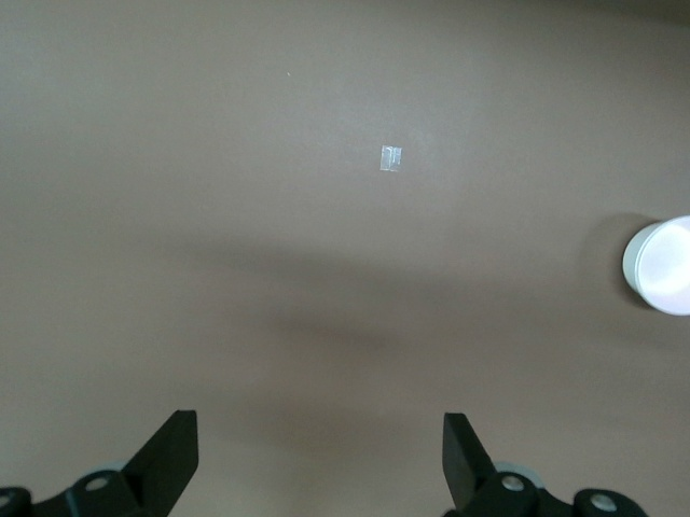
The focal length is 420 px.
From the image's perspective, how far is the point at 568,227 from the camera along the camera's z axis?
21.14 inches

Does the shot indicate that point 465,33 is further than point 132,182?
No

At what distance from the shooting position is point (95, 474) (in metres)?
0.106

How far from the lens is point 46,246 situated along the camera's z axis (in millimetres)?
554

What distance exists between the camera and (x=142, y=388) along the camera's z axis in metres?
0.591

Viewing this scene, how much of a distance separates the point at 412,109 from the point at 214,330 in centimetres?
38.9

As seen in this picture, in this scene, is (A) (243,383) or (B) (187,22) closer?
(B) (187,22)

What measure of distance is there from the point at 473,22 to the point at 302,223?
31.8cm

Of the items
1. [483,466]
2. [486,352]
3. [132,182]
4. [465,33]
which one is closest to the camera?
[483,466]

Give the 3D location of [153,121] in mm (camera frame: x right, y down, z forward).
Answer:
(-244, -178, 520)

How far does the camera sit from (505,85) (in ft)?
1.655

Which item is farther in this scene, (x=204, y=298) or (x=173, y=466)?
(x=204, y=298)

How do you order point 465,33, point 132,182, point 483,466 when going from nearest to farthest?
point 483,466 < point 465,33 < point 132,182

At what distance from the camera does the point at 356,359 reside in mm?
576

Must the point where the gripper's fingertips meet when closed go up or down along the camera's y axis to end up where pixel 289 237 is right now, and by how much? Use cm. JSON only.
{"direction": "up", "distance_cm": 9.6}

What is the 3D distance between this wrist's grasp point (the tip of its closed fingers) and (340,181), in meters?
0.402

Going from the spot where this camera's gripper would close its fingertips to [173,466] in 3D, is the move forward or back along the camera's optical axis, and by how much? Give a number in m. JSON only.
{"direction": "back", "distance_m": 0.035}

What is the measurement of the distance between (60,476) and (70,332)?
233 mm

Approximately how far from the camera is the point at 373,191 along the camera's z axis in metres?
0.532

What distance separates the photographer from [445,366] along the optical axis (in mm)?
576

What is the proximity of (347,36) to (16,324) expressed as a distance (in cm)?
58.9

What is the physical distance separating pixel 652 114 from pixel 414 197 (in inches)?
12.08

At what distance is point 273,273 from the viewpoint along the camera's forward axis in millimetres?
555

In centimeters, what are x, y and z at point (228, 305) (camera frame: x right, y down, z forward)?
(-16.3, 5.7, 56.5)

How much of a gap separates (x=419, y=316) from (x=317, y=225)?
183mm

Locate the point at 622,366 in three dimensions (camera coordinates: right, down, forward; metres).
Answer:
(0.378, 0.143, 0.571)

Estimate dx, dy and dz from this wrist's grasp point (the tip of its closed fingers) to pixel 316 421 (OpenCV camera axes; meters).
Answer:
(-0.035, 0.164, 0.431)
